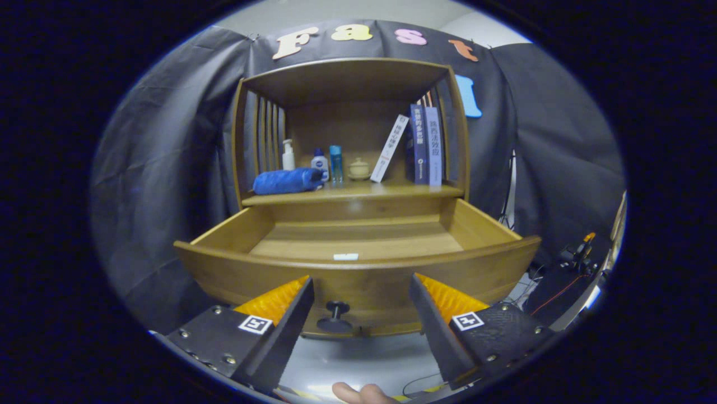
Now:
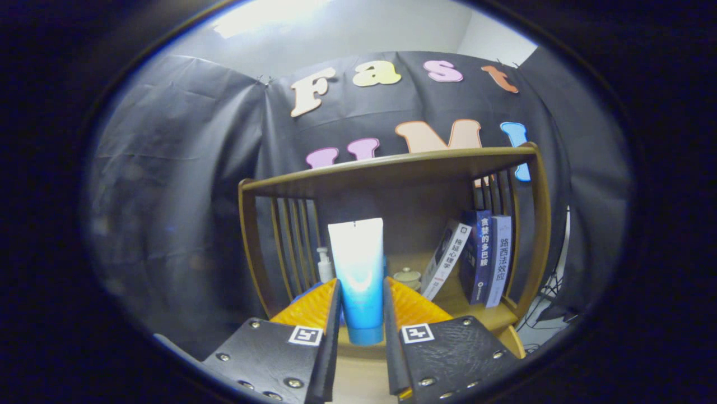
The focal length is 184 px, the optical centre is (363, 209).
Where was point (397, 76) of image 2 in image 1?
[369, 36]
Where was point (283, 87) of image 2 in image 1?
[268, 41]
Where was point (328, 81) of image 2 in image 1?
[310, 35]
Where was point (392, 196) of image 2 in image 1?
[349, 108]
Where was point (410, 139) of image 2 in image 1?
hidden
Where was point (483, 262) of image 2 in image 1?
[419, 141]
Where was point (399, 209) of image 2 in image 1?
[354, 117]
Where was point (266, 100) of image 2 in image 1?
[250, 50]
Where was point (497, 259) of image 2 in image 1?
[429, 137]
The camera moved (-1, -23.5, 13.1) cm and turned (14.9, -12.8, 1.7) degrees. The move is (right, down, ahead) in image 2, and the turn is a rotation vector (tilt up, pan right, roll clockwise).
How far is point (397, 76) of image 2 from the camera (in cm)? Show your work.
In image 1: (369, 36)
Lens distortion: too large to triangulate
Estimated depth ~ 62.4 cm
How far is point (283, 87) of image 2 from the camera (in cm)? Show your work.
In image 1: (268, 41)
Lens distortion: too large to triangulate
Estimated depth ~ 82.9 cm
